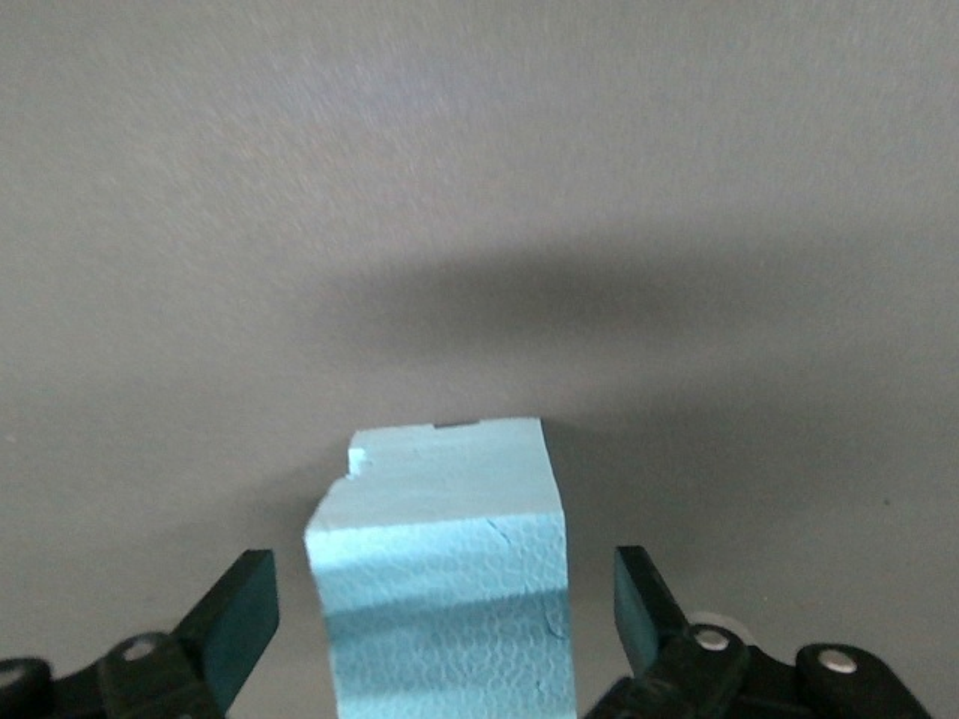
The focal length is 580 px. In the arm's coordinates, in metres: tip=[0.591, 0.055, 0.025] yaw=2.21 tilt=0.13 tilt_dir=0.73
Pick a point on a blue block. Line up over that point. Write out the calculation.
Blue block: at (442, 577)
Where the gripper would land: (447, 585)
Gap right in the image ~ 0.002 m
Gap up in the image ~ 0.026 m
Image right, in the arm's axes = (cos(yaw), sin(yaw)) = (cos(2.21), sin(2.21)) = (-0.597, 0.803)
Image up, in the arm's axes = (-sin(yaw), cos(yaw)) = (-0.803, -0.597)
Move = gap right * image right + gap up * image up = 0.002 * (-0.597, 0.803) + 0.026 * (-0.803, -0.597) = (-0.022, -0.014) m
Goal = tip + move = (0.591, 0.055) + (-0.022, -0.014) = (0.569, 0.041) m
Distance to move = sqrt((-0.022)**2 + (-0.014)**2) = 0.026 m
Lined up before moving (within 0.02 m)? 0.026 >= 0.02, so no
